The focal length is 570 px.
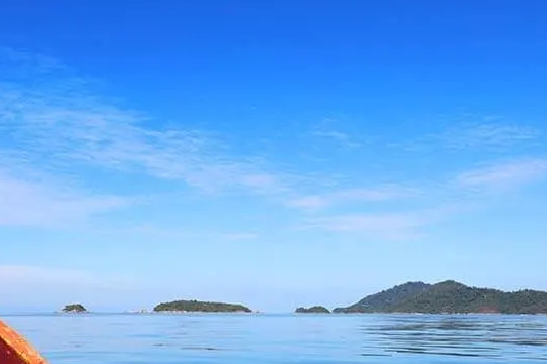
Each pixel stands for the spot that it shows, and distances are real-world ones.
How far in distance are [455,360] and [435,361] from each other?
835 millimetres

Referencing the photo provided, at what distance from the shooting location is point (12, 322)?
57650mm

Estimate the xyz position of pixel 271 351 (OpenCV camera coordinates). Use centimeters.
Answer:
(-11, 600, 2036)

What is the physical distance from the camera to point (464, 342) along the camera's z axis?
25.9 metres

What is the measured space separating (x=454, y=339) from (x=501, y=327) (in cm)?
2112

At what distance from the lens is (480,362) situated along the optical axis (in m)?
16.8

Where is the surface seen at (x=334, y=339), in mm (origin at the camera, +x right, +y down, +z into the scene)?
(2865, 7651, 28117)

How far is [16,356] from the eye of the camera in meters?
3.50

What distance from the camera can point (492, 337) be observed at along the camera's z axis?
30.5 m

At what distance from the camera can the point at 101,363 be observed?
611 inches

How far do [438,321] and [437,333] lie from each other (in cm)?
3373

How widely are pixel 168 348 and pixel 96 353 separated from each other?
335 cm

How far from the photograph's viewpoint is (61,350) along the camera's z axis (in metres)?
19.7

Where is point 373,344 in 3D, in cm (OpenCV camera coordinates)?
(414, 686, 2473)

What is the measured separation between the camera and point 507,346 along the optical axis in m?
23.9

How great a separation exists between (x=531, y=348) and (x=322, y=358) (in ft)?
31.2

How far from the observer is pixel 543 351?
21.2m
